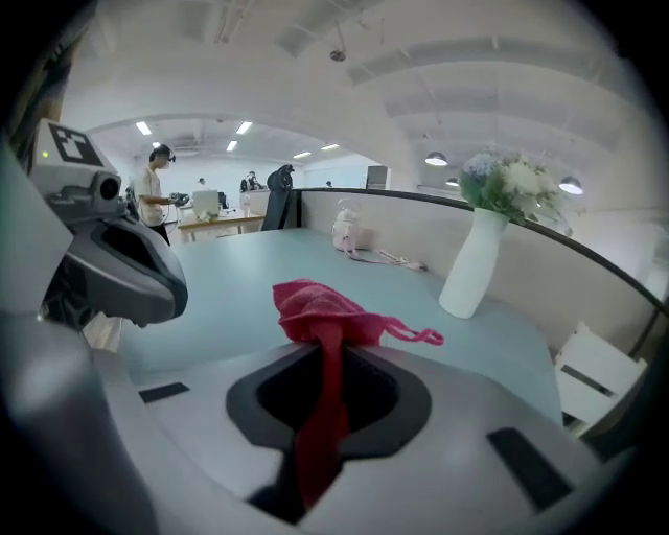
(1) need distance the cloth at column 315, row 307 to the spot at column 453, row 278
(A) 604 millimeters
(B) 198 millimeters
(C) 346 millimeters
Solution: (C) 346 millimeters
(2) Next: the cloth at column 315, row 307 or the spot at column 359, row 135, which is closer to the camera?
(A) the spot at column 359, row 135
(B) the cloth at column 315, row 307
Solution: (B) the cloth at column 315, row 307
(3) Which one is deeper in the image, the spot at column 260, row 288 or the spot at column 225, row 167?
(A) the spot at column 225, row 167
(B) the spot at column 260, row 288
Solution: (A) the spot at column 225, row 167
(4) Can you tell how far the spot at column 412, row 247 is from the camera?
(A) 546 millimeters
(B) 1055 millimeters
Solution: (A) 546 millimeters
